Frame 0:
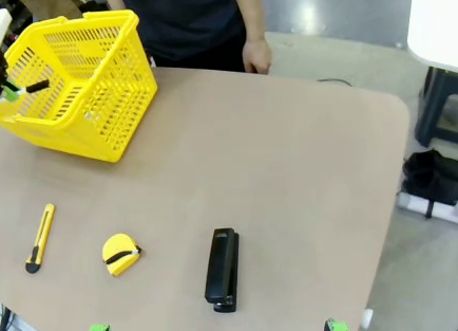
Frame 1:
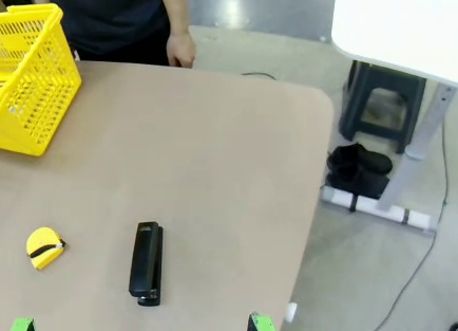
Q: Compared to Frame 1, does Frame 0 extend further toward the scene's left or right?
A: left
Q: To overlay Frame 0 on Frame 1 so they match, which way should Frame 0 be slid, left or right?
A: left
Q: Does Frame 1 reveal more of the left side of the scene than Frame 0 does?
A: no
